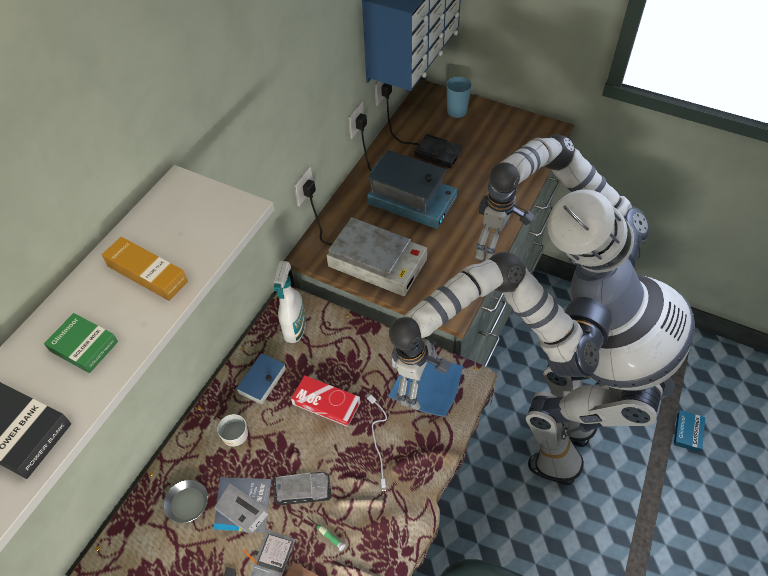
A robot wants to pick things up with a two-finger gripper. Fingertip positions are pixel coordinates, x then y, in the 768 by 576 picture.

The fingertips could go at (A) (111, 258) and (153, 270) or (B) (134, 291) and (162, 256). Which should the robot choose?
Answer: B

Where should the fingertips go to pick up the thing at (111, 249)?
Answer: [[131, 290], [164, 257]]

